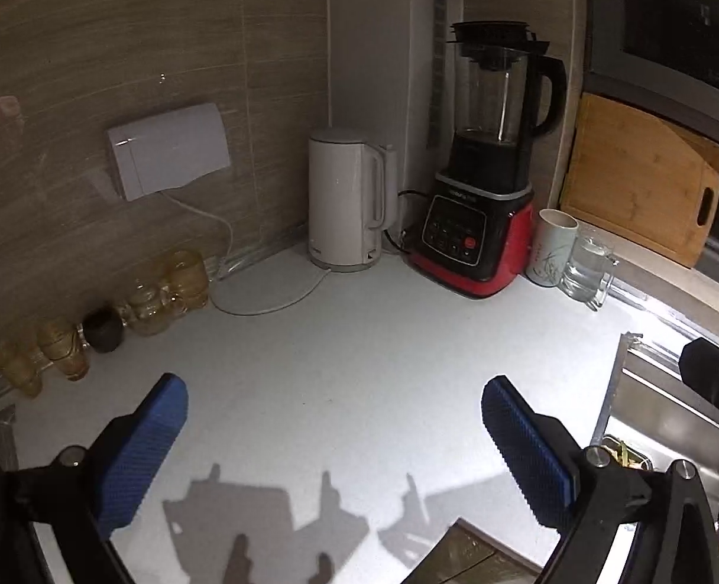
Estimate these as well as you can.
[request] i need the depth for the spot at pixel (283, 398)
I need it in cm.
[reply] Relative to the camera, the spot at pixel (283, 398) sits at a depth of 45.7cm.
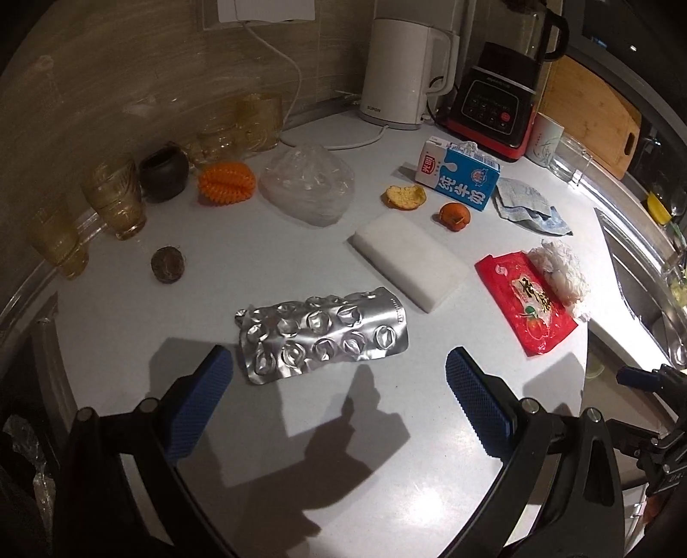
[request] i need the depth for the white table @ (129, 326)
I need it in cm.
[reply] Relative to the camera, the white table @ (129, 326) sits at a depth of 18.0cm.
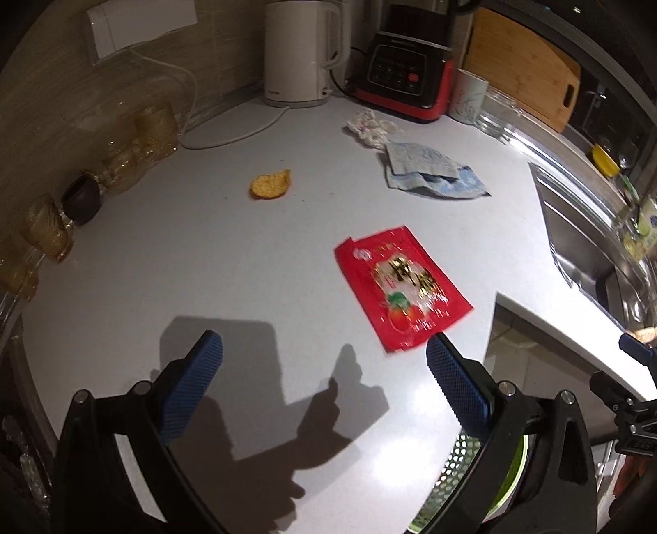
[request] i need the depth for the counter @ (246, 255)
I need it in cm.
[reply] Relative to the camera, the counter @ (246, 255) sits at a depth of 23.7cm.
